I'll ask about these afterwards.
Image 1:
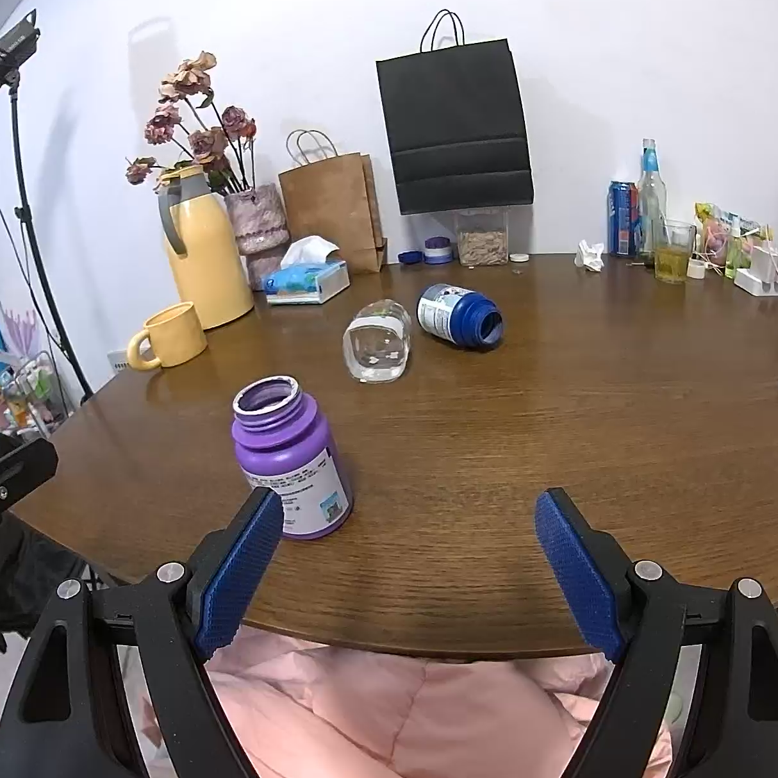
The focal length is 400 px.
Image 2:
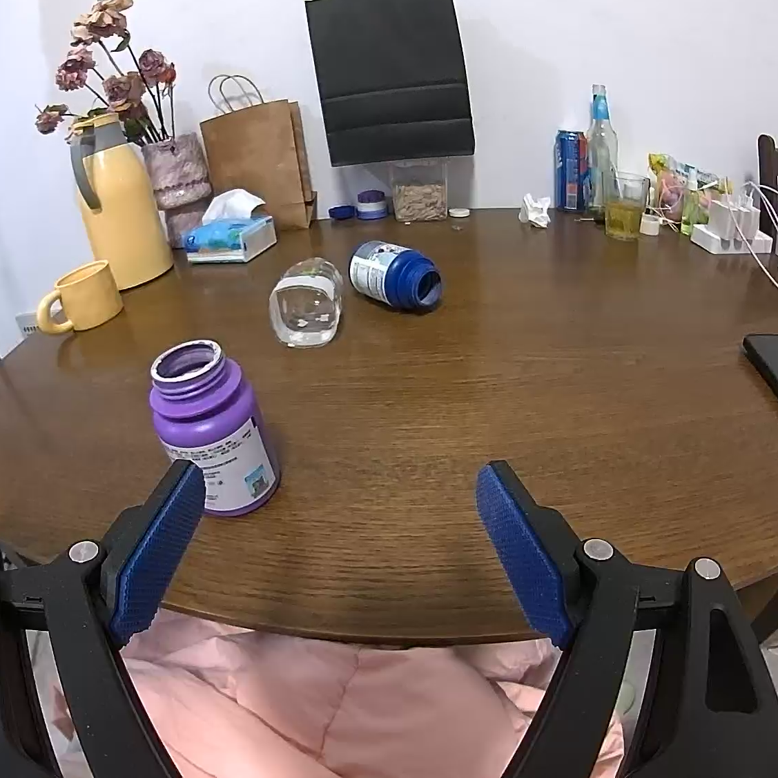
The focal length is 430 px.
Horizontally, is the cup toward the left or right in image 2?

left

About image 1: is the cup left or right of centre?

left

